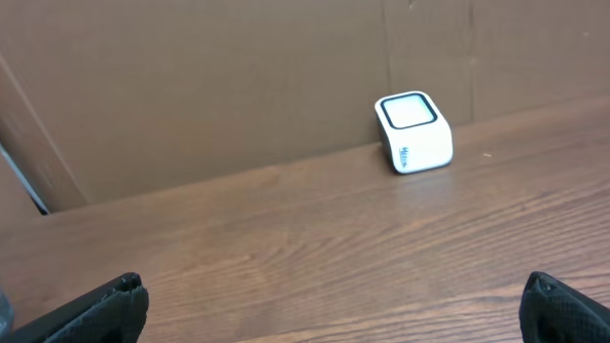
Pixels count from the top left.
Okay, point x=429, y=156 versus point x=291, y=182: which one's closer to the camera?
point x=429, y=156
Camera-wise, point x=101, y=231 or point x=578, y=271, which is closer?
point x=578, y=271
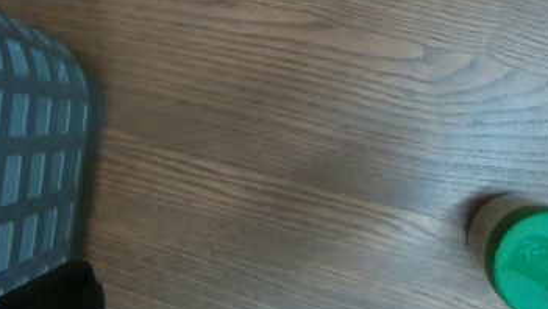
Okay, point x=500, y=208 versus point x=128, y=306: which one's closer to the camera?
point x=500, y=208
